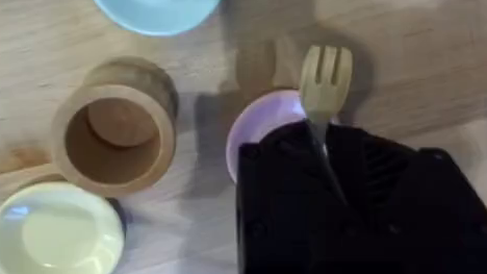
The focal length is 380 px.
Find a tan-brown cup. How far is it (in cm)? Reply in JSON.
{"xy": [112, 127], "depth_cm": 22.6}
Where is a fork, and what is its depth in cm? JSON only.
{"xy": [328, 63], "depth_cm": 18.9}
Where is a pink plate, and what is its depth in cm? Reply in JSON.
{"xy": [274, 110], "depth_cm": 24.1}
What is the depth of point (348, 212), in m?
0.132
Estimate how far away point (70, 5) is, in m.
0.215
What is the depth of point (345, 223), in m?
0.128
